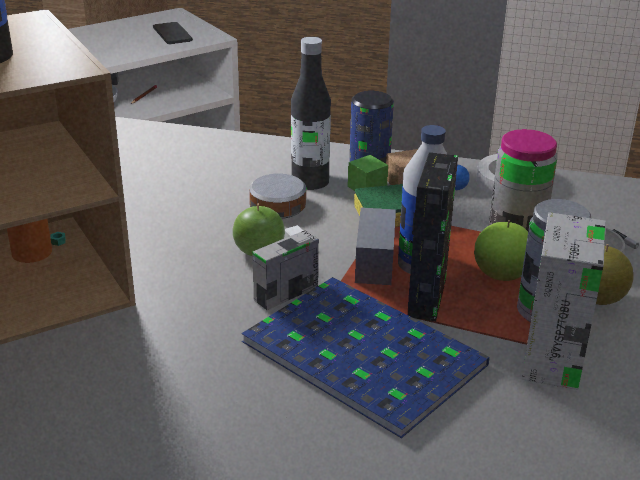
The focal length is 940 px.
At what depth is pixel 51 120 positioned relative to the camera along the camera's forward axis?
128.8cm

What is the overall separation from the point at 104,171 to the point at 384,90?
10.426ft

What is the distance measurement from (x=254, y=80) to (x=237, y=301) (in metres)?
3.195

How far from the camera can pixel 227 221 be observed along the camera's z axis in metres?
1.382

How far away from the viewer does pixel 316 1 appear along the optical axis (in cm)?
529.5

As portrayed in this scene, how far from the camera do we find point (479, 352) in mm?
1108

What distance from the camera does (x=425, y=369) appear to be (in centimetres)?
108.0

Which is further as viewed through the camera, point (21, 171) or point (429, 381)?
point (21, 171)

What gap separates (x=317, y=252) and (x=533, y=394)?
0.325 m

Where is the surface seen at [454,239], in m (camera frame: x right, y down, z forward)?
(0.191, -0.001, 1.342)

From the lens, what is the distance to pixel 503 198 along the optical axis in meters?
1.311

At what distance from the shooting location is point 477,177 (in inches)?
58.62

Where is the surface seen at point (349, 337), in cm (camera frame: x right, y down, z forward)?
(3.5, 11.7, 112.9)

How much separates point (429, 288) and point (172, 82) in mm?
1618

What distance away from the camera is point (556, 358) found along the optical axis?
1.054m

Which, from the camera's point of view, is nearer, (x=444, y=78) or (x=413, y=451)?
(x=413, y=451)
